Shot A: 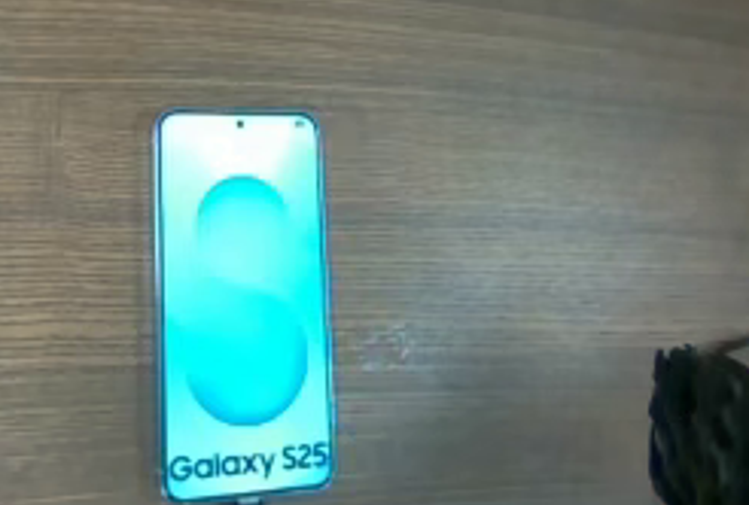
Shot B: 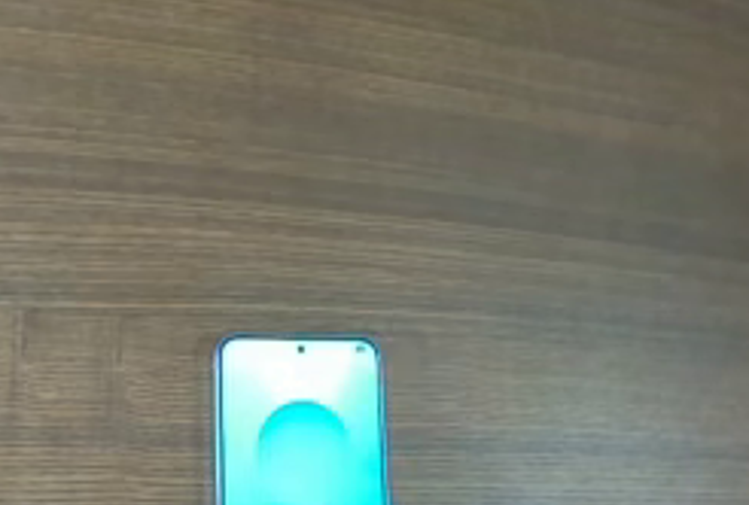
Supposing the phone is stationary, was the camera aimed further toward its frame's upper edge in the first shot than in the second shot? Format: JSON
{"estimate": "no"}
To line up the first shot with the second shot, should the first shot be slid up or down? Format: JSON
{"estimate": "down"}
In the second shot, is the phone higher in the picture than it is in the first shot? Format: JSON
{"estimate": "no"}
